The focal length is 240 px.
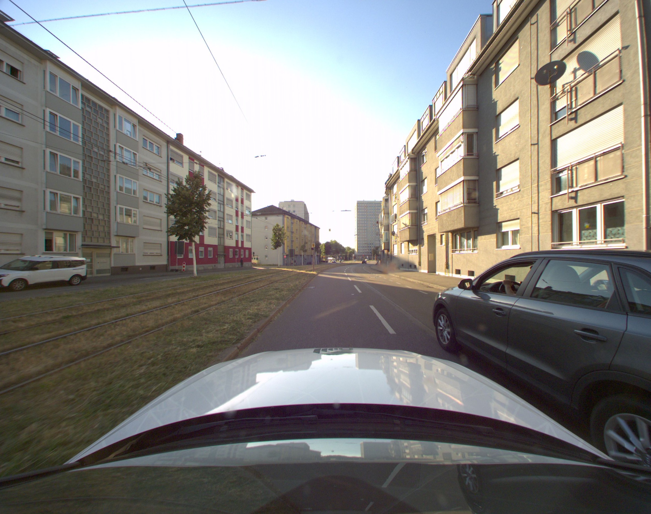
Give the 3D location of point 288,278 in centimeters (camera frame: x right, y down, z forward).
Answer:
(-289, 158, 1696)

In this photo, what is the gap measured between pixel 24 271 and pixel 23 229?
469 cm

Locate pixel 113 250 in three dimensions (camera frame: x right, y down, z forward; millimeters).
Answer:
(-19420, -437, 21816)

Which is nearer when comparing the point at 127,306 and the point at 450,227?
the point at 127,306

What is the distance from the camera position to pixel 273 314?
622 centimetres

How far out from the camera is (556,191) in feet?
30.7

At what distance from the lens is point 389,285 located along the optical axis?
13223 millimetres

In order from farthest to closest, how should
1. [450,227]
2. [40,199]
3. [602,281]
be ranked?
1. [40,199]
2. [450,227]
3. [602,281]

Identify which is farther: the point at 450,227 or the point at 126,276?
the point at 126,276

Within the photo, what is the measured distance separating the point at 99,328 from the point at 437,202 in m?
20.9

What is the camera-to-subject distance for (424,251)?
74.0ft

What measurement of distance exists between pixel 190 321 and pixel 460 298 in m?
5.77

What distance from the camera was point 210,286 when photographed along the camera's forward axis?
13.3 m

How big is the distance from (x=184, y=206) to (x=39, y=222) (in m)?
9.39

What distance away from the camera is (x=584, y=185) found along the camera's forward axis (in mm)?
8082

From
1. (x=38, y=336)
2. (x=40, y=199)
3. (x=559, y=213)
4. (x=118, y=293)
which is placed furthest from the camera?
(x=40, y=199)

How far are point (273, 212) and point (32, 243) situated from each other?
54814mm

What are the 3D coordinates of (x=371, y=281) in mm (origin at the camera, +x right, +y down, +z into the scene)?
(2621, 1631, 15561)

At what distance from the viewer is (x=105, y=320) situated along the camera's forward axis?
5940 mm

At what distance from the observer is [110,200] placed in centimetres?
2169

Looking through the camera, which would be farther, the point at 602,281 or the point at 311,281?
the point at 311,281

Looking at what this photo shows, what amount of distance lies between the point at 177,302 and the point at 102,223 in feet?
66.7

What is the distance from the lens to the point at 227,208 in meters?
42.0
